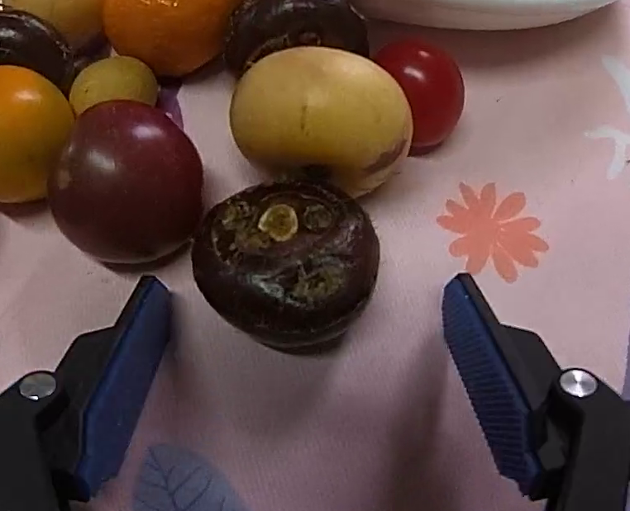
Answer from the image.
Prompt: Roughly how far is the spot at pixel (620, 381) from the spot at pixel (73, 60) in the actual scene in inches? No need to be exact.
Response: 8

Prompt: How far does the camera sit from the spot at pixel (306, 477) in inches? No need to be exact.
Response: 4

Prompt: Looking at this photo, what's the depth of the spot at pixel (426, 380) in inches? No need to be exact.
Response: 5

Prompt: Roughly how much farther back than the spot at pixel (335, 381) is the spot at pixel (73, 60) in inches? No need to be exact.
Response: 1

